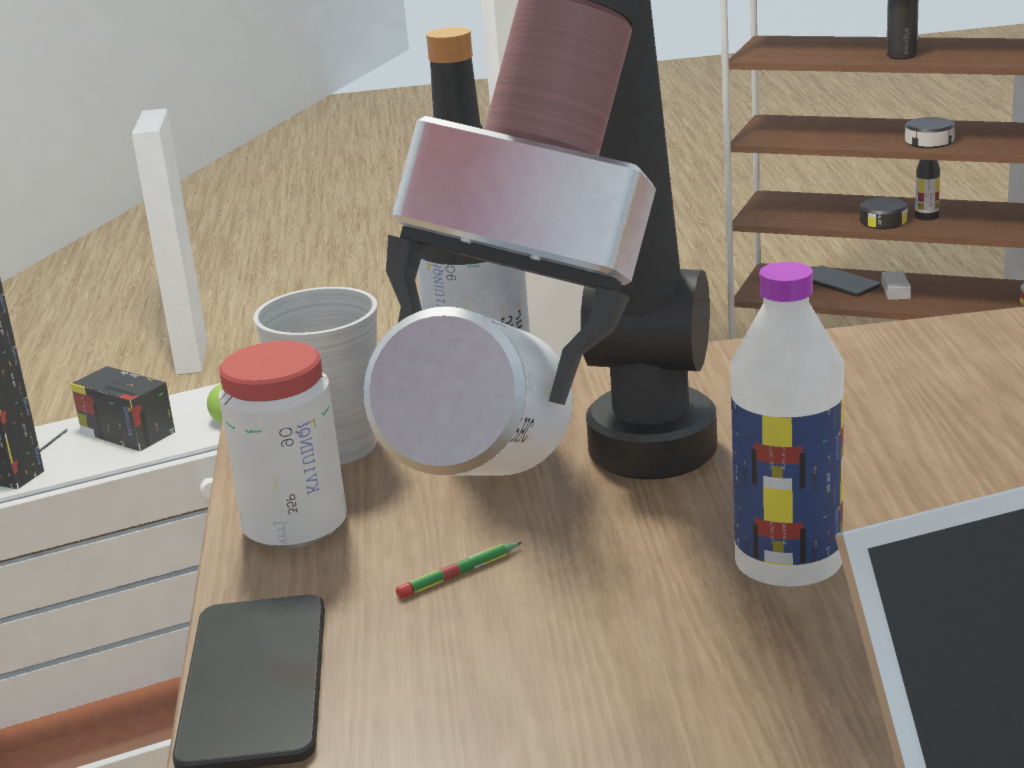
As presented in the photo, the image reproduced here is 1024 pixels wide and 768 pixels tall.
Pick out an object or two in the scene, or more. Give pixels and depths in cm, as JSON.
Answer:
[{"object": "bottle", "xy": [787, 437], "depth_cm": 93.8}, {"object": "jar", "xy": [282, 444], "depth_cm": 103.3}]

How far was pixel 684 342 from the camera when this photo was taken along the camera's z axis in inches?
42.23

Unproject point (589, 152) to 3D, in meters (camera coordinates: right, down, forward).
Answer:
(0.036, -0.106, 0.741)

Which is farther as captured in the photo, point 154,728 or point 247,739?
point 154,728

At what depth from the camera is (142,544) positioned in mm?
2137

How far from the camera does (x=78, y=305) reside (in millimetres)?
3825

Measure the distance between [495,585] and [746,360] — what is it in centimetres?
21.4

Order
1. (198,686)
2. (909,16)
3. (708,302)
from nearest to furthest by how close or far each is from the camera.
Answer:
(198,686), (708,302), (909,16)

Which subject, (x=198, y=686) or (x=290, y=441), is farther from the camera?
(x=290, y=441)

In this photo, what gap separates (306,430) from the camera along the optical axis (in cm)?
103.6

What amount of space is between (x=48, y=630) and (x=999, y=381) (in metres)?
1.379

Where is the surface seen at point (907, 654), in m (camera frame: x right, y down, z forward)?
(0.164, 0.112, 0.668)

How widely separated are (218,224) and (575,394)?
125.24 inches

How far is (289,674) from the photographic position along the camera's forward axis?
92.4cm

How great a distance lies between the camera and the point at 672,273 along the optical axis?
3.499ft

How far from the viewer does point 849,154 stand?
2.886 metres

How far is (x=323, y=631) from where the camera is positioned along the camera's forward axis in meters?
0.973

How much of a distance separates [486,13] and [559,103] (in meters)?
1.660
